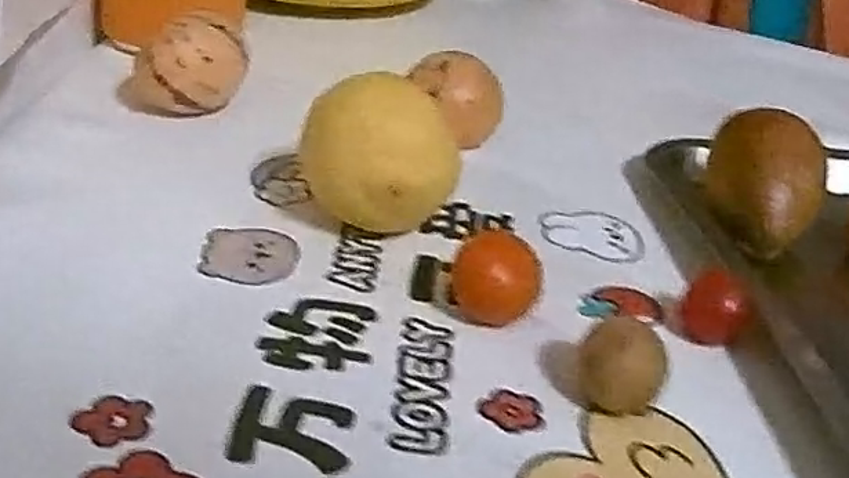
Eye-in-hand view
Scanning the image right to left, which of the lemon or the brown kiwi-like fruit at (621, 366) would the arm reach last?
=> the lemon
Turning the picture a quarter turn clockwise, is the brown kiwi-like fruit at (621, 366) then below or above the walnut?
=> below
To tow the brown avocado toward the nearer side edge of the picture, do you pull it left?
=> no
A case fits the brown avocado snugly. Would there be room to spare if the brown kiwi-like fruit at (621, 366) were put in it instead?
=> yes
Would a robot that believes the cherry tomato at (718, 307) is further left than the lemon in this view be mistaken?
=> yes
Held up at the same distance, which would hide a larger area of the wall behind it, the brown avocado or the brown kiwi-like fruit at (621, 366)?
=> the brown avocado
